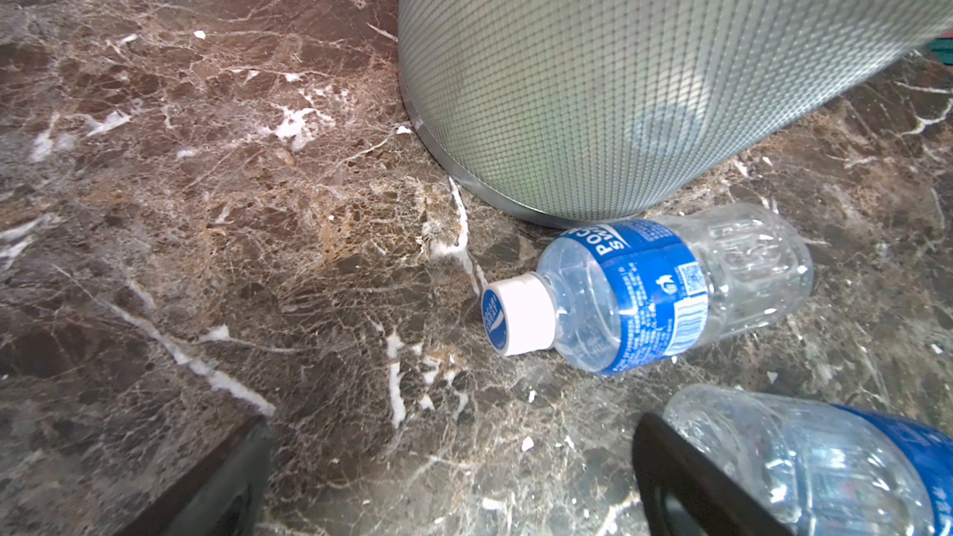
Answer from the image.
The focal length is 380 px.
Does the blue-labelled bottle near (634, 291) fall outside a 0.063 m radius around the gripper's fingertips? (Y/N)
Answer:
Y
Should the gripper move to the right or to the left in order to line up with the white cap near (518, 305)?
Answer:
right
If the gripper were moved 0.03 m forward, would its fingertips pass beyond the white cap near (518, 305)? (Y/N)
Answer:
N
